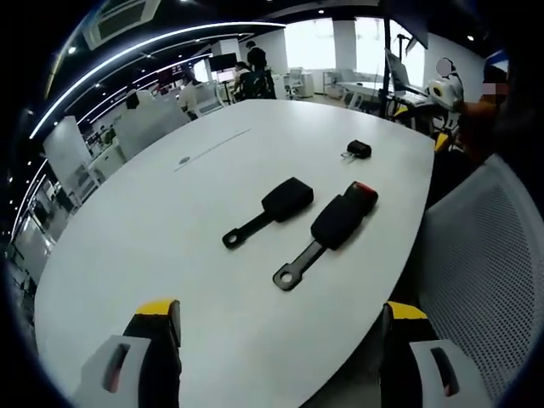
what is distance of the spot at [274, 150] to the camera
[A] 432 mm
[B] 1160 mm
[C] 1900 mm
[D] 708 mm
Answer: A
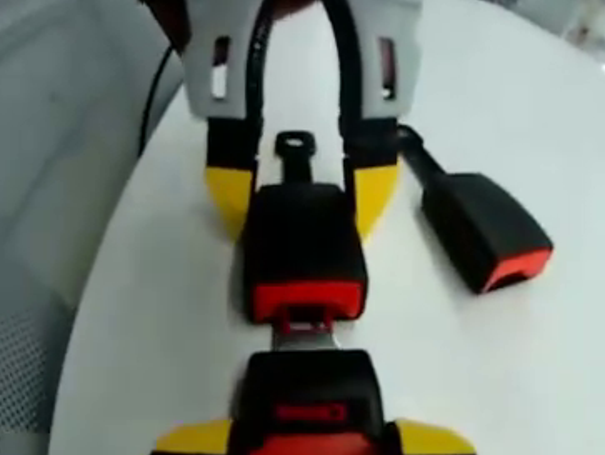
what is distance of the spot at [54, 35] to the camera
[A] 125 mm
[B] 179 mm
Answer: B
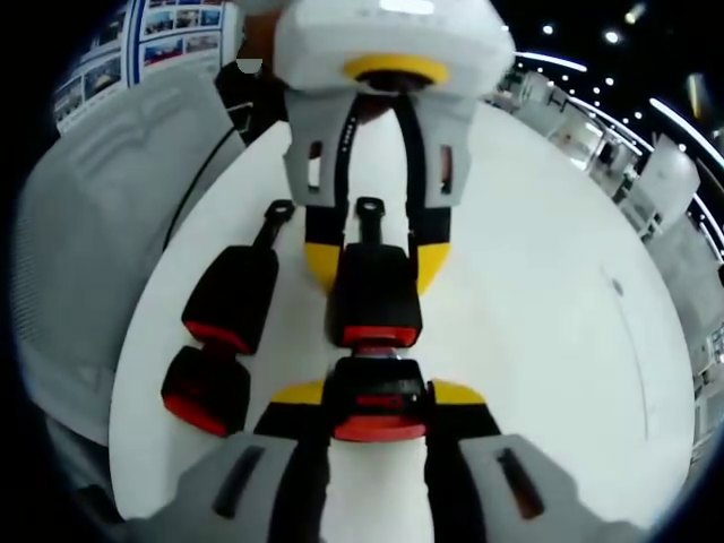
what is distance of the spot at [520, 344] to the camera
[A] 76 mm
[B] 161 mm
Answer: B
